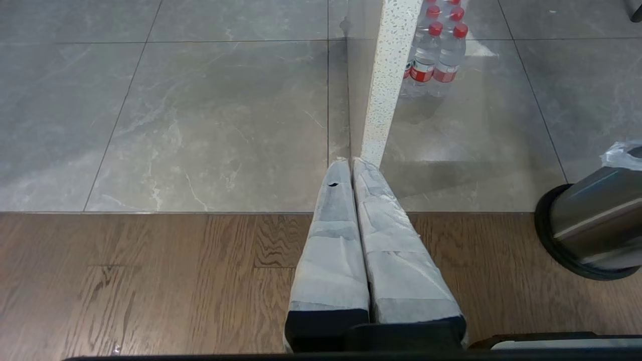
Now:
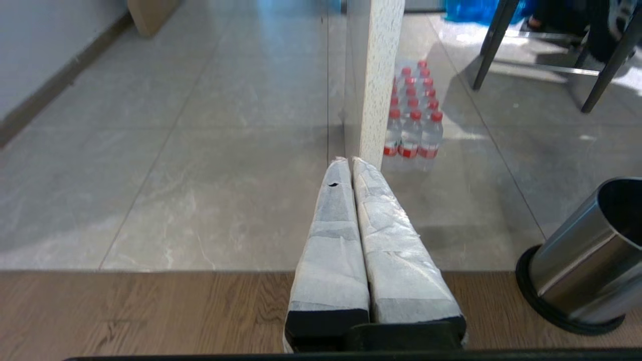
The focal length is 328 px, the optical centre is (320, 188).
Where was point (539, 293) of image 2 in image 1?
[557, 235]
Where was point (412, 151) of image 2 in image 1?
[427, 74]
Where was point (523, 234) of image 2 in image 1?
[544, 171]
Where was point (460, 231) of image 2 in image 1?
[473, 168]
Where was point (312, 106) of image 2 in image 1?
[310, 13]
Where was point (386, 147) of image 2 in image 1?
hidden
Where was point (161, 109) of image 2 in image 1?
[130, 17]
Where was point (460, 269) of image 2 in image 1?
[470, 211]
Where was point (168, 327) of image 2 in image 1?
[163, 271]
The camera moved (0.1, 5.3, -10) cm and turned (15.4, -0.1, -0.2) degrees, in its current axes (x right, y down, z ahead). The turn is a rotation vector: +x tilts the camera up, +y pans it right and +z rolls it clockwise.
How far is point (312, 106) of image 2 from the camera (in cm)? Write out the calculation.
Same point in image 1: (310, 13)
Lens distortion: small
With the camera's turn undone = (310, 13) rotated by (-15.4, 0.1, 0.2) degrees = (312, 114)
Disparity in y = 114 - 106 = 8 px, too small to triangulate
Depth ≈ 136.6 cm
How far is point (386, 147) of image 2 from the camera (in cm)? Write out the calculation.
Same point in image 1: hidden, so can't triangulate
Depth ≈ 103.7 cm
